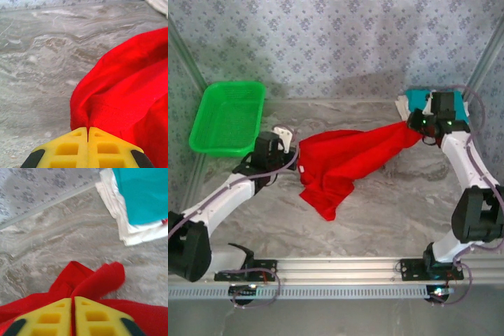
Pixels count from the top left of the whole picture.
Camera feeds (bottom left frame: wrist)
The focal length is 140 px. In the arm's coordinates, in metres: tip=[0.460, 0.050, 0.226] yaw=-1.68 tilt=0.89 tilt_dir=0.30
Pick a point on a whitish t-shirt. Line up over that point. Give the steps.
Whitish t-shirt: pixel (117, 206)
Spot straight below the gripper: (119, 302)
Offset right in the picture ≈ 0.027 m
Offset up in the picture ≈ 0.196 m
Picture right, in the arm's axes = (cos(yaw), sin(yaw)) = (cos(-1.68), sin(-1.68)) = (-0.109, -0.994)
Picture up, in the arm's axes = (-sin(yaw), cos(yaw)) = (0.994, -0.109)
Move = offset right × picture right + offset up × picture up = 0.027 × (-0.109, -0.994) + 0.196 × (0.994, -0.109) = (0.192, -0.048) m
New position = tip + move = (0.460, 0.050) + (0.192, -0.048) = (0.652, 0.002) m
Distance to move = √(0.192² + (-0.048)²) = 0.198 m
Lined up before the move (within 0.02 m)? 0.198 ≥ 0.02, so no
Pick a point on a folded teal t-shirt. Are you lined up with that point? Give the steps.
Folded teal t-shirt: pixel (152, 193)
Spot straight below the gripper: (119, 302)
Offset right in the picture ≈ 0.090 m
Offset up in the picture ≈ 0.185 m
Picture right, in the arm's axes = (cos(yaw), sin(yaw)) = (cos(-1.68), sin(-1.68)) = (-0.109, -0.994)
Picture up, in the arm's axes = (-sin(yaw), cos(yaw)) = (0.994, -0.109)
Move = offset right × picture right + offset up × picture up = 0.090 × (-0.109, -0.994) + 0.185 × (0.994, -0.109) = (0.174, -0.110) m
New position = tip + move = (0.460, 0.050) + (0.174, -0.110) = (0.634, -0.060) m
Distance to move = √(0.174² + (-0.110)²) = 0.206 m
Lined up (within 0.02 m)? 0.206 ≥ 0.02, so no
